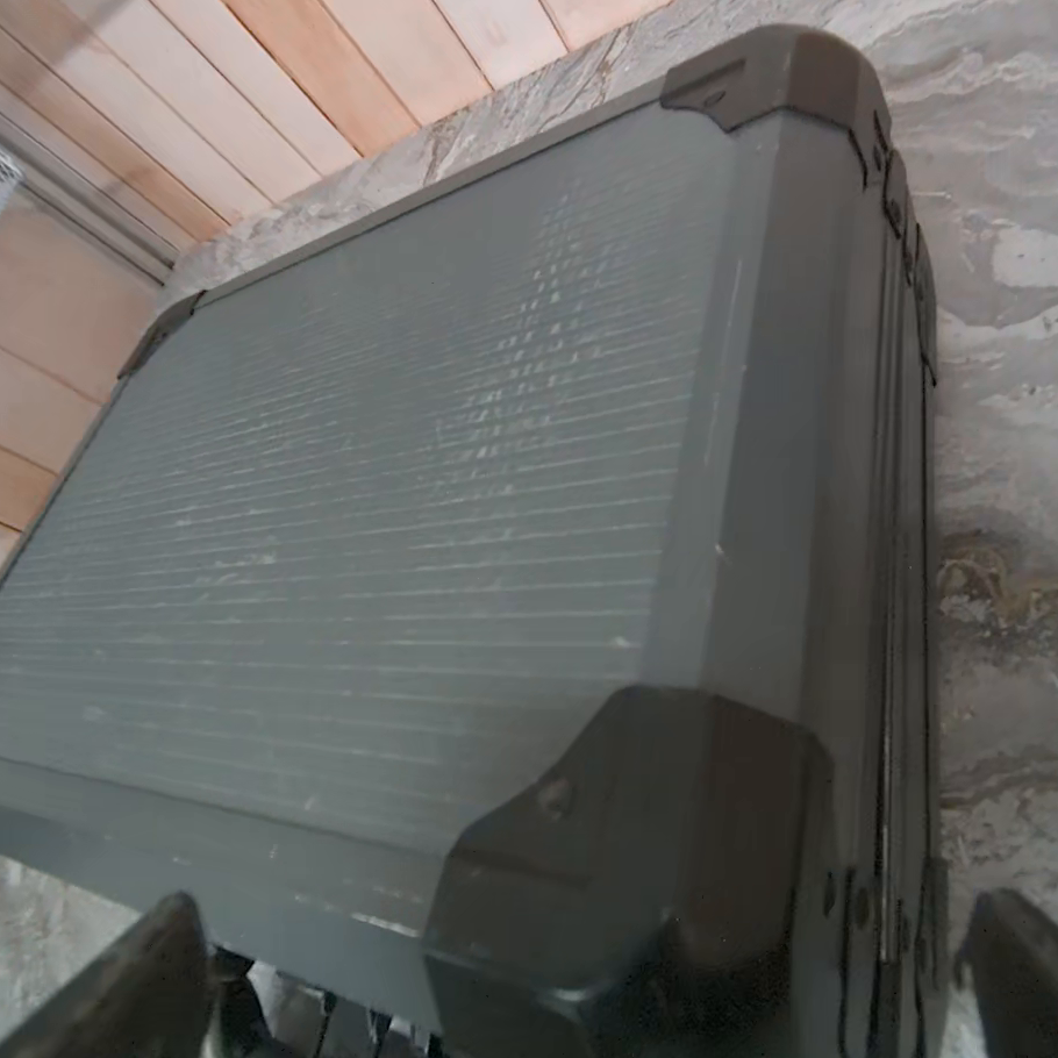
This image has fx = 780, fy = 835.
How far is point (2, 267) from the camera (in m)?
0.629
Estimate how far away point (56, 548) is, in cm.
29.4
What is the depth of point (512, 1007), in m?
0.107
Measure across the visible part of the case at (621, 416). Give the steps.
True size ≈ 21.2 cm
Edges: (366, 1010), (790, 26)
Apparent size = sqrt((790 - 366)^2 + (1010 - 26)^2) = 1071 px
